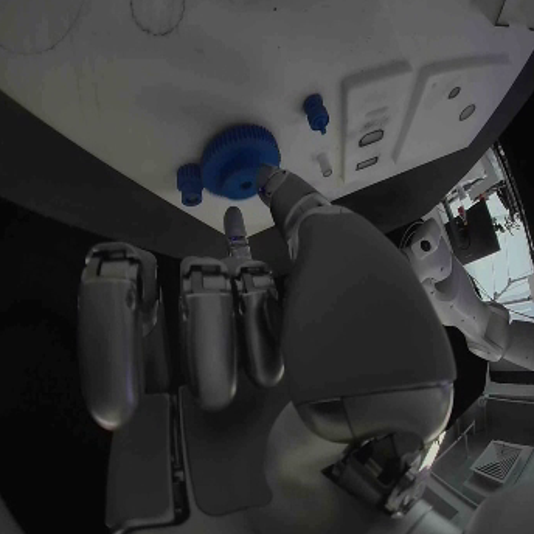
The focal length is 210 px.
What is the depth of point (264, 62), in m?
0.096
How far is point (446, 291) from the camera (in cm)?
32.6
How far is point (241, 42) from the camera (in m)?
0.082
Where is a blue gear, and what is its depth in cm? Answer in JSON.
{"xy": [232, 160], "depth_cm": 13.4}
